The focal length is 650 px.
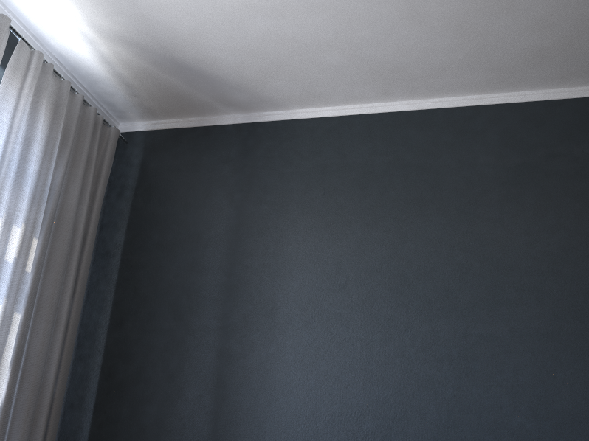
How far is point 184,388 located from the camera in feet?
11.1

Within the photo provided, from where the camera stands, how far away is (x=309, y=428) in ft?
10.3

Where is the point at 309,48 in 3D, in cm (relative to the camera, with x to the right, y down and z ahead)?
(8, -87, 329)

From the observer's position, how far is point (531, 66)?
330cm

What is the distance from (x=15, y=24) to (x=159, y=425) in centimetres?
212

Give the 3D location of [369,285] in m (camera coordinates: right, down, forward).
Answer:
(0.38, 0.33, 3.34)

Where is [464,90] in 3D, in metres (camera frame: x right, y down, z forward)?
(0.93, -0.71, 3.54)

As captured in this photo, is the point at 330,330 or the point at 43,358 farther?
the point at 330,330

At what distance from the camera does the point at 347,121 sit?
12.3 feet

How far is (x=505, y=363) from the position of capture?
3.03 meters

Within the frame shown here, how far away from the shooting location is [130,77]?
3653mm

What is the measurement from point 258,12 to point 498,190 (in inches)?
59.1

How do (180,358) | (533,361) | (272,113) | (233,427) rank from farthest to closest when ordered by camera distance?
(272,113)
(180,358)
(233,427)
(533,361)

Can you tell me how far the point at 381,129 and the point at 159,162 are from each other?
136 cm

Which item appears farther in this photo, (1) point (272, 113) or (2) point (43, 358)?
(1) point (272, 113)

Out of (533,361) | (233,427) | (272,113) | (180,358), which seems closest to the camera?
(533,361)

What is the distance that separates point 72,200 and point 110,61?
795mm

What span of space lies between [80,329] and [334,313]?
4.73 feet

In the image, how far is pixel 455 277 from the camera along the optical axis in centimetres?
324

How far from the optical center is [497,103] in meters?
3.54

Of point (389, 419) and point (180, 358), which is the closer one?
point (389, 419)

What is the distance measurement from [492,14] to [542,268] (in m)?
1.22

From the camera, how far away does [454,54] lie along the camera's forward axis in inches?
128
